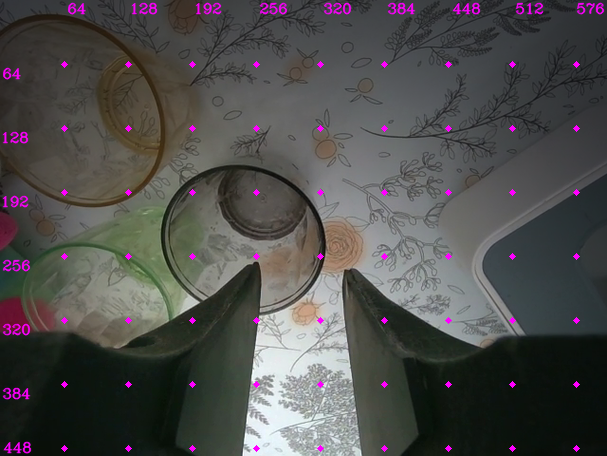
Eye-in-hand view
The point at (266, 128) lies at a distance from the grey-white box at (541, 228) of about 15.5 cm.
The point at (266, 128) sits 22.2 cm from the camera.
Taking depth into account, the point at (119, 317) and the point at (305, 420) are 17.3 cm apart.
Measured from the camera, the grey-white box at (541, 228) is 18.0 cm away.
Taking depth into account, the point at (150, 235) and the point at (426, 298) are 18.7 cm apart.
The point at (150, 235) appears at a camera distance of 20.3 cm.
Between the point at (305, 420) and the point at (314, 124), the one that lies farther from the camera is the point at (305, 420).
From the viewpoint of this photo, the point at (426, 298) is 26.4 cm away.
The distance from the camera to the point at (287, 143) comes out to 22.5 cm.
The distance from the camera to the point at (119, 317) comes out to 24.3 cm.
